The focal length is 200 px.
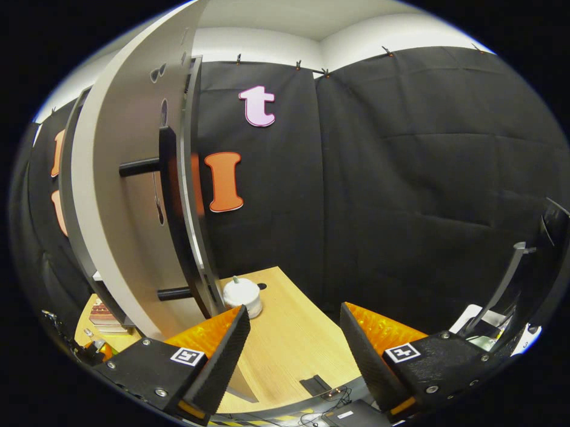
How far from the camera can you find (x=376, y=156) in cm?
68.4

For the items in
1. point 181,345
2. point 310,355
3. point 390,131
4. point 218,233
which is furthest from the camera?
point 218,233

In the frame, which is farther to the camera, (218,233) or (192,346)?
(218,233)

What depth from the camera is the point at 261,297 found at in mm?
711

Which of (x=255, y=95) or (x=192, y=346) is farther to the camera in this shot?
(x=255, y=95)

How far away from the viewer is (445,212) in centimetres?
47.7

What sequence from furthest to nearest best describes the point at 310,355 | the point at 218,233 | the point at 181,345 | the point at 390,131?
1. the point at 218,233
2. the point at 390,131
3. the point at 310,355
4. the point at 181,345

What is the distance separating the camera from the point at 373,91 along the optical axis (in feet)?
1.983

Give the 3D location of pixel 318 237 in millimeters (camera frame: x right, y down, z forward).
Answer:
(177, 141, 997)

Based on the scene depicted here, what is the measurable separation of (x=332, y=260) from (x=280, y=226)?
372 millimetres

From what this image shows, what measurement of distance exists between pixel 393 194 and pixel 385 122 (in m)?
0.329

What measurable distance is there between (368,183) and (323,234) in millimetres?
409

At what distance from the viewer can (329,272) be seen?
3.385 feet

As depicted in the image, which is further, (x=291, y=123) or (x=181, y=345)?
(x=291, y=123)

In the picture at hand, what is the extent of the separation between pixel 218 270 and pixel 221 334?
0.786 metres

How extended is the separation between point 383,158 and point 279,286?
0.740 meters

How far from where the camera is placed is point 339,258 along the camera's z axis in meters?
0.947

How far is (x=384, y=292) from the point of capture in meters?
0.727

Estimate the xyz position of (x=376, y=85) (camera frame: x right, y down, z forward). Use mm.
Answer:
(384, -638, 583)

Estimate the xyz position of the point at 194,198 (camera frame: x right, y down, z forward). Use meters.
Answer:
(-0.191, -0.036, 0.375)

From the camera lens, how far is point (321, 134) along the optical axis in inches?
35.71

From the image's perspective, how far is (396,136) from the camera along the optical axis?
58.5 cm

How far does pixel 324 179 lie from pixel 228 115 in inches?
22.71
